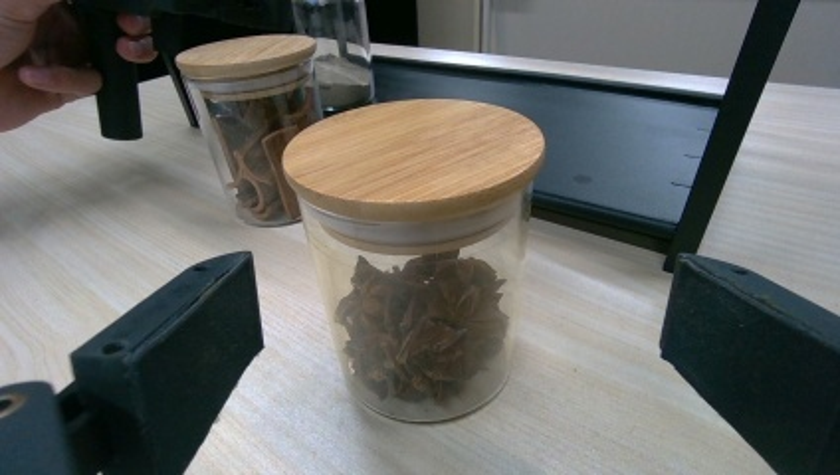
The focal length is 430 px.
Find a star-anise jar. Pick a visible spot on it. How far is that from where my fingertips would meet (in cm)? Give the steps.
Where the fingertips would meet: at (453, 262), depth ≈ 11.2 cm
Star-anise jar: at (413, 171), depth ≈ 9.9 cm
Ahead = object depth - fingertip depth = 9.9 - 11.2 = -1.3 cm
Right of the fingertips ≈ -1.0 cm
Down from the fingertips ≈ -2.2 cm
Straight-line distance = sqrt(ahead^2 + right^2 + down^2) = sqrt((-1.3)^2 + (-1.0)^2 + (-2.2)^2) = 2.7 cm
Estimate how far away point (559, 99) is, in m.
0.346
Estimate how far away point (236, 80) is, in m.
0.194
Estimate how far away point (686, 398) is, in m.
0.142
